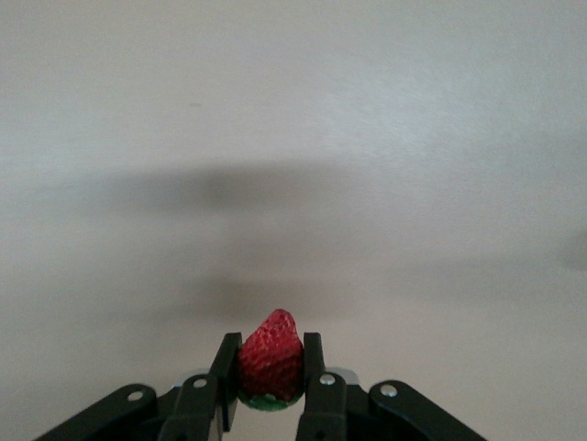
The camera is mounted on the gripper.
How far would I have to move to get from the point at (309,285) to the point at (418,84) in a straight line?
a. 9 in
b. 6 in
b.
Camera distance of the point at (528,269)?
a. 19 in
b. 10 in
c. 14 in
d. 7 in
b.
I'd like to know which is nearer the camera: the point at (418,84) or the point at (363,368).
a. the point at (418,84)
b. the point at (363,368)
a.
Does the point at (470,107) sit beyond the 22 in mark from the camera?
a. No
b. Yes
a.
